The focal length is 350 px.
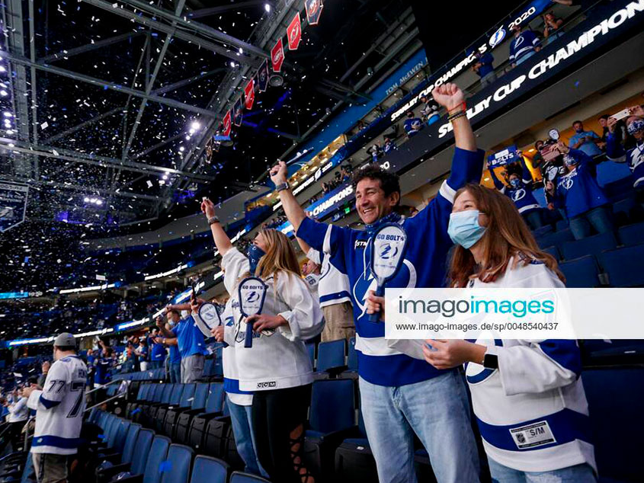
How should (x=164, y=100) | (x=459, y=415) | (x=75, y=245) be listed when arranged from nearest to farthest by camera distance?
(x=459, y=415) < (x=164, y=100) < (x=75, y=245)

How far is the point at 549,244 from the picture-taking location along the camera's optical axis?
4.49 m

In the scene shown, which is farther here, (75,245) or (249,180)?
(75,245)

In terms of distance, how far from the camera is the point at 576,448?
2.58ft

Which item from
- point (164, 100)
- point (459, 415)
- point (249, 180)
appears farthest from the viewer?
point (249, 180)

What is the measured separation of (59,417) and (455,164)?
379 centimetres

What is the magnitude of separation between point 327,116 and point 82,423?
12.7 metres

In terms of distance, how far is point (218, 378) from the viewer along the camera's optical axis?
487 cm

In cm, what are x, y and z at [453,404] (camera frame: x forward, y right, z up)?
(106, 40, -49)

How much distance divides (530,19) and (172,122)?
9624 mm

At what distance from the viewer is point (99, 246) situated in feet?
84.4

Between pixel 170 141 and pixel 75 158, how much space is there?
120 inches

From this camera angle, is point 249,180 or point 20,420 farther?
point 249,180

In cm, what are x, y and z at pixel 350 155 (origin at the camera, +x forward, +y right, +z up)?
(1191, 95, 295)

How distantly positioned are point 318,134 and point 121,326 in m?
22.5

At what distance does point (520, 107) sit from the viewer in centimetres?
646

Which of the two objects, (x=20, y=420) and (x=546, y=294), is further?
(x=20, y=420)

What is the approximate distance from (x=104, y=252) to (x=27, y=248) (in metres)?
5.93

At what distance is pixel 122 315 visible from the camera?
90.3ft

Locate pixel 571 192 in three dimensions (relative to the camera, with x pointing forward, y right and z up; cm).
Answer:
(388, 273, 54)

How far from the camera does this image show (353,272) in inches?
56.5

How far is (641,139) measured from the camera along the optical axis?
3696 millimetres

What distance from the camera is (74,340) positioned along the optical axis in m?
3.32
